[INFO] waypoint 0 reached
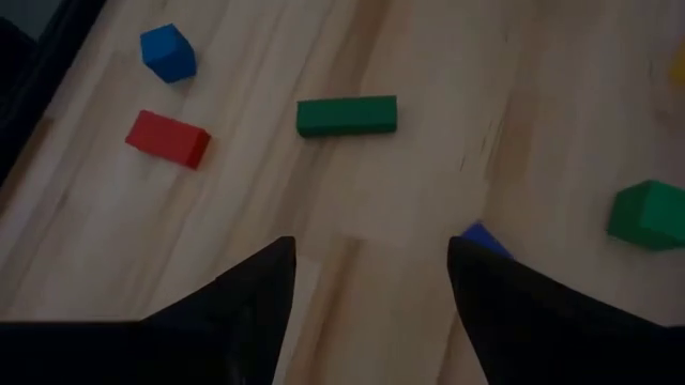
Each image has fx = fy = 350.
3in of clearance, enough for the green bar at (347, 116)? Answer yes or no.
Yes.
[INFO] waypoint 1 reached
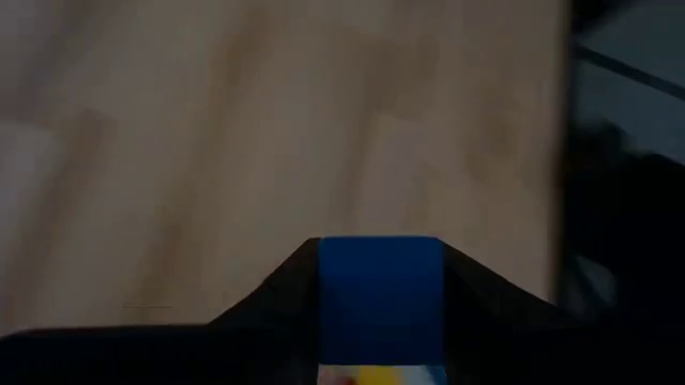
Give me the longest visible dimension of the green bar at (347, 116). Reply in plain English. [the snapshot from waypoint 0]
The estimated length of the green bar at (347, 116) is 2.9in.
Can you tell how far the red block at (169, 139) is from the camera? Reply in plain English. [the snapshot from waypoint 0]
The estimated depth of the red block at (169, 139) from the camera is 10.5in.
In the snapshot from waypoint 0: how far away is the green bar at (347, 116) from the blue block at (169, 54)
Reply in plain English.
Straight-line distance, the blue block at (169, 54) to the green bar at (347, 116): 6.0in.
